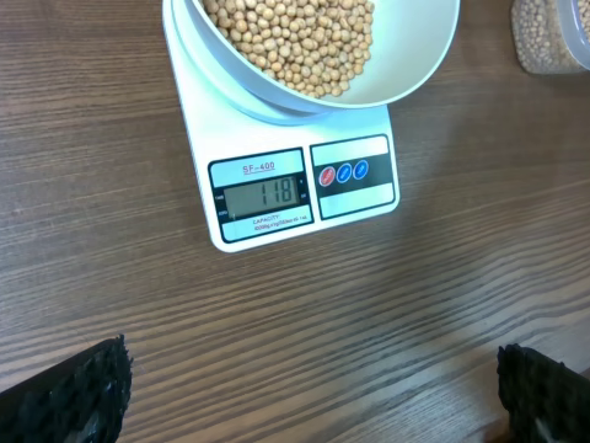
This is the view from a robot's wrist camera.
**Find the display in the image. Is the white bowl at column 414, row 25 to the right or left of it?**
right

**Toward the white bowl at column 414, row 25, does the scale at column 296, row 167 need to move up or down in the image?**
up

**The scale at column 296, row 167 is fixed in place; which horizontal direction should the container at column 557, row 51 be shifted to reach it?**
left

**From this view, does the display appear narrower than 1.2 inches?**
yes

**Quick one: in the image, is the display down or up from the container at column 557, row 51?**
down

